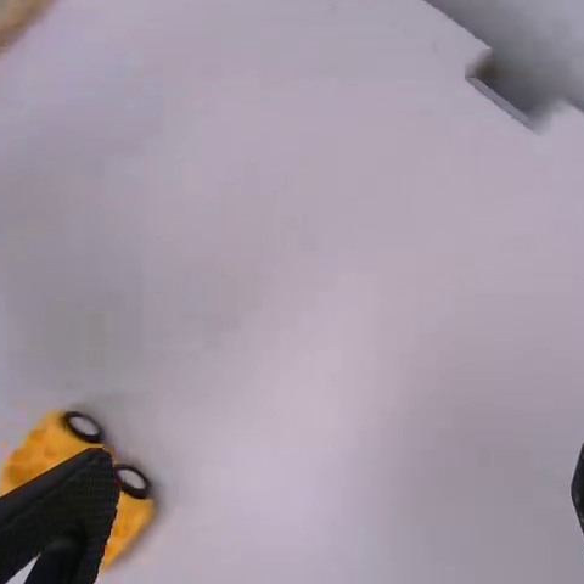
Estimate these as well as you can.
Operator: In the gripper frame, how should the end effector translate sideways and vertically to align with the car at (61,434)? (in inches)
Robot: Left by 6.5 inches, down by 4.8 inches
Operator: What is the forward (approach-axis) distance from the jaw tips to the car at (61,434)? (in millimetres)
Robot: 146 millimetres
